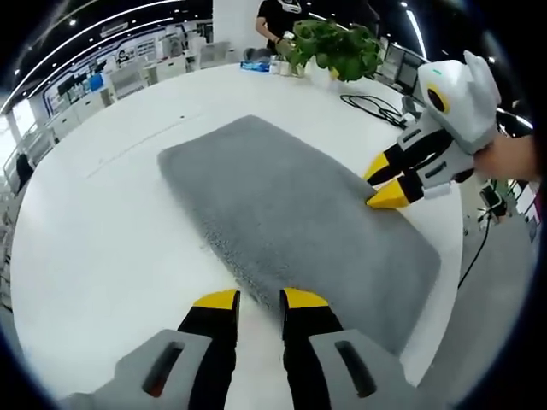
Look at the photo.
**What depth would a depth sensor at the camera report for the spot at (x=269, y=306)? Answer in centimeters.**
13.5 cm.

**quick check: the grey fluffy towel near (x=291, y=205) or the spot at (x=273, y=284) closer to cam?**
The spot at (x=273, y=284).

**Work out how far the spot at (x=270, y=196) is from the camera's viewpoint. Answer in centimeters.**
17.5 cm.

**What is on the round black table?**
The table is white, not black, and it has a grey cloth, a green leafy plant and a few other items on it.

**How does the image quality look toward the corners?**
Dark and distorted, like a fisheye lens.

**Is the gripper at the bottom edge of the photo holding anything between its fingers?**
No, its two fingers are apart with nothing gripped between them.

